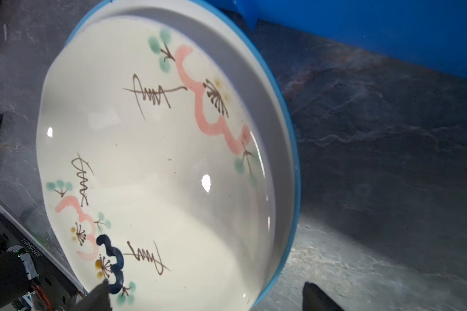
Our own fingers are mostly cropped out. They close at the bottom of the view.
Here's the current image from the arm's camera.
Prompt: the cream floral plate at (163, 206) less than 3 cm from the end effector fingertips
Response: nope

